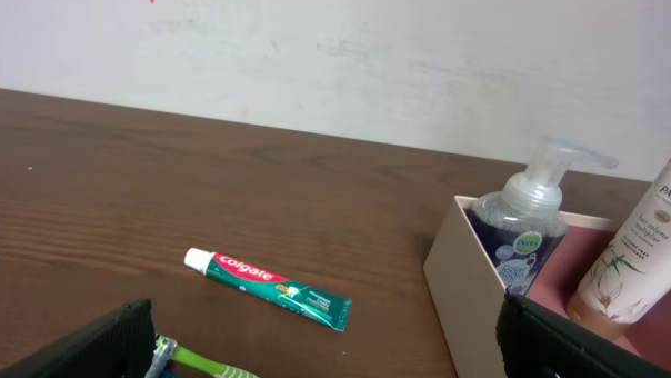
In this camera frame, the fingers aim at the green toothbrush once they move down.
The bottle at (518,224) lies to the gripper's right.
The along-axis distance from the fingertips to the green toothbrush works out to 9.6 cm.
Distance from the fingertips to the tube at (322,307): 21.2 cm.
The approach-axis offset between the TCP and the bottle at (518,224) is 17.2 cm.
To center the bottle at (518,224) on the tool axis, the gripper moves 15.8 cm to the right and 7.9 cm down.
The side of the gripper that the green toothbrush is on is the left.
